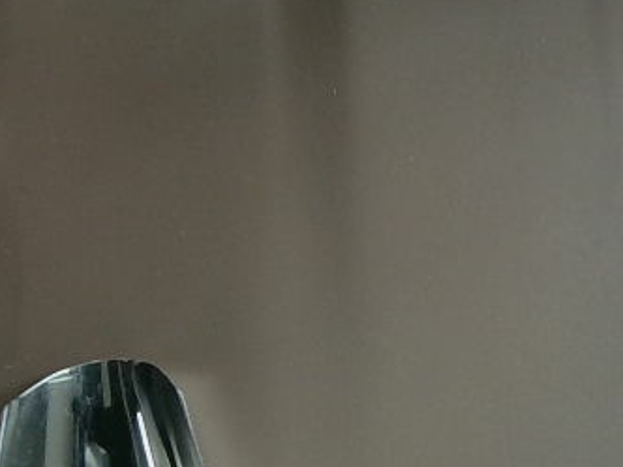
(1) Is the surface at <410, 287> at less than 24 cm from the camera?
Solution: No
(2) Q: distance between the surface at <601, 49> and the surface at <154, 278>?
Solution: 20.1 cm
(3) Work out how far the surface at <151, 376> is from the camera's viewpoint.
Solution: 33.9 cm
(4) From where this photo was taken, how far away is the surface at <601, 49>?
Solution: 34.4 cm
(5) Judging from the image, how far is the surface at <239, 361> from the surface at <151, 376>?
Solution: 3.5 cm
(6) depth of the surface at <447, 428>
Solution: 34.3 cm
